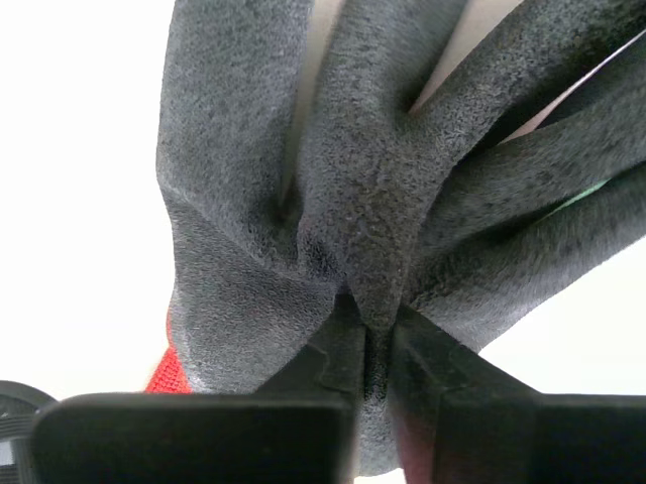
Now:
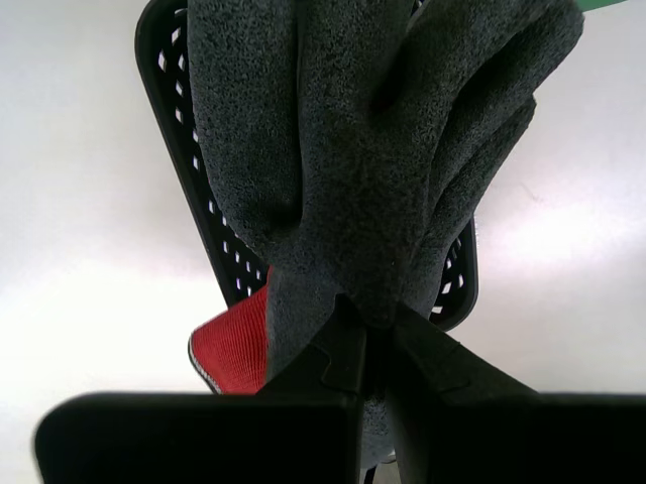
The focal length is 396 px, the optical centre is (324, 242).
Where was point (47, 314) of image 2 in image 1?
out of view
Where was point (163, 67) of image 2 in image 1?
out of view
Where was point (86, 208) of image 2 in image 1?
out of view
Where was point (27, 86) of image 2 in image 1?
out of view
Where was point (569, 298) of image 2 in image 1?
out of view
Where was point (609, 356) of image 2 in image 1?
out of view
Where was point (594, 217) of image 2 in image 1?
out of view
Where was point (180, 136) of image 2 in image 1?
out of view
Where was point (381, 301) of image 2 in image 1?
on the gripper
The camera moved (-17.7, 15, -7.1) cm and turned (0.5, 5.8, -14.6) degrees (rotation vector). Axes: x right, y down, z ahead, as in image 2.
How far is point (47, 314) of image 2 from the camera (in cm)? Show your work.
Match in image 1: out of view, so can't triangulate
Depth ≈ 28.2 cm
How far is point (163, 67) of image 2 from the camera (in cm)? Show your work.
Match in image 1: out of view, so can't triangulate
Depth ≈ 16.8 cm
